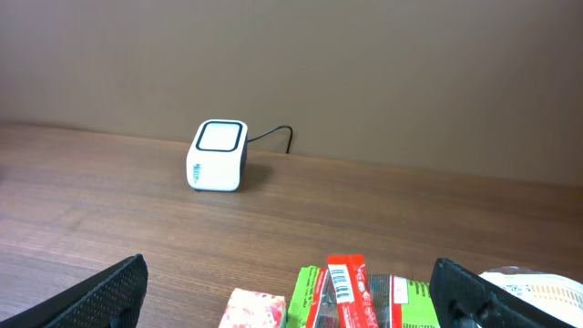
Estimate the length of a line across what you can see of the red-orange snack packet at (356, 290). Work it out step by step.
True size ~ 2.8 cm
Endpoints: (336, 295), (368, 288)
Size in the image = sqrt((368 - 336)**2 + (295 - 288)**2) = 33 px
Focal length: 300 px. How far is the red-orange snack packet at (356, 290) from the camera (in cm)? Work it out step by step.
Depth = focal length * true size / size in the image = 300 * 2.8 / 33 = 25.5 cm
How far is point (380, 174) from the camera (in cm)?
57.2
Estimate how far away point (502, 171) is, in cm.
57.6
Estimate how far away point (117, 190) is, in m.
0.485
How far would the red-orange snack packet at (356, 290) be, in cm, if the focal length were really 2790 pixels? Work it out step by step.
Depth = focal length * true size / size in the image = 2790 * 2.8 / 33 = 236.7 cm
